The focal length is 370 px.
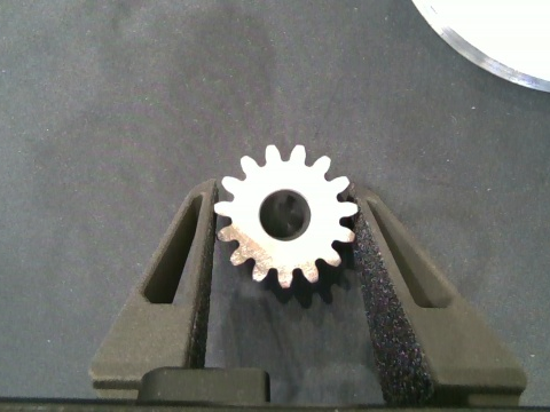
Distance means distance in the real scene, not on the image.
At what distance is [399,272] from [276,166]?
44 mm

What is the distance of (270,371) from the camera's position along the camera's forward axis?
13.5cm

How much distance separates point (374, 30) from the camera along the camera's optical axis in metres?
0.140

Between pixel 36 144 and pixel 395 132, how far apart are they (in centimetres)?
13.6

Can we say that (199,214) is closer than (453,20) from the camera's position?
Yes

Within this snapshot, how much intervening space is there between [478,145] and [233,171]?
90 millimetres

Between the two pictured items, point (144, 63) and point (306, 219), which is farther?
point (144, 63)

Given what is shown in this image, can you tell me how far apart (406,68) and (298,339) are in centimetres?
10.7

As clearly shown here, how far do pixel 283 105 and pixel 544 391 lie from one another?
0.138 m

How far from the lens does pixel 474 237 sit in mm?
138

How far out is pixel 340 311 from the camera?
13.6 cm

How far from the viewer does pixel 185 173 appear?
137 millimetres

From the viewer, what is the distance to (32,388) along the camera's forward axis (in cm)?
13.3

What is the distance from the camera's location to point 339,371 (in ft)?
0.444

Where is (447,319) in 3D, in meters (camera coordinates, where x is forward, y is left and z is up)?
(0.077, -0.034, -0.023)

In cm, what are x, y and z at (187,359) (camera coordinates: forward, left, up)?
(6.6, 1.6, -2.8)

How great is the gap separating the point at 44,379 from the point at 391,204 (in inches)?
5.71

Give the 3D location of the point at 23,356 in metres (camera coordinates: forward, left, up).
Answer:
(0.134, 0.095, -0.057)

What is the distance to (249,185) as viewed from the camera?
10.8 cm

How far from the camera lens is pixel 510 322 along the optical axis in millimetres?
138
